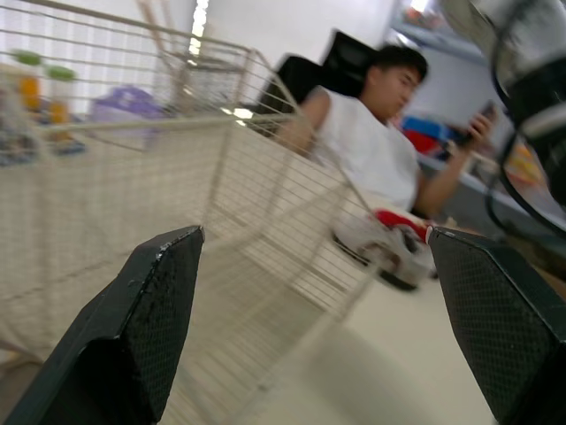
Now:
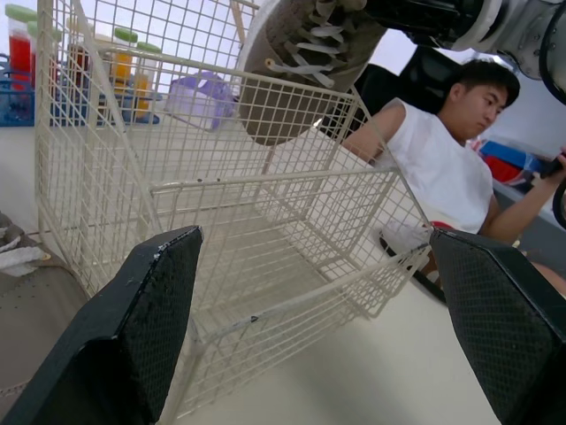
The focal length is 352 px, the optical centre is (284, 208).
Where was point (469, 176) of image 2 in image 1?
[396, 154]
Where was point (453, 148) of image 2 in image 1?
[378, 129]
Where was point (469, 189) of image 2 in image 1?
[397, 166]
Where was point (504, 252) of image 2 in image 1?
on the gripper
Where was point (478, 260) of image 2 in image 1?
on the gripper
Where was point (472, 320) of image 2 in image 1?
on the gripper
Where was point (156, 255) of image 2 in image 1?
on the gripper
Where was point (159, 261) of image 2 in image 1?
on the gripper
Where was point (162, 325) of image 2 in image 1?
on the gripper
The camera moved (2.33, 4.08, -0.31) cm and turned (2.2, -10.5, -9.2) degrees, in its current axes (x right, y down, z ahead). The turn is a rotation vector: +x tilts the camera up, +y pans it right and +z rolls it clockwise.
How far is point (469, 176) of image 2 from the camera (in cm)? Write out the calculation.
In image 1: (396, 154)
Lens distortion: small
With the camera's turn undone = (396, 154) rotated by (-2.2, 10.5, 9.2) degrees = (478, 189)
Parallax in y = 189 - 176 = 13 px
Pixels from centre = 189 - 208 = -19 px
Depth = (focal length * move down - pixels from centre * move ahead) / parallax = (352 * 4.08 - (-19) * (-0.31)) / 13 = (1436.16 - 5.89) / 13 = 1430.27 / 13 = 110.0 cm
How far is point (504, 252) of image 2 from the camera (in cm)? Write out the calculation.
In image 1: it moves with the camera, so can't triangulate
Depth ~ 7.3 cm
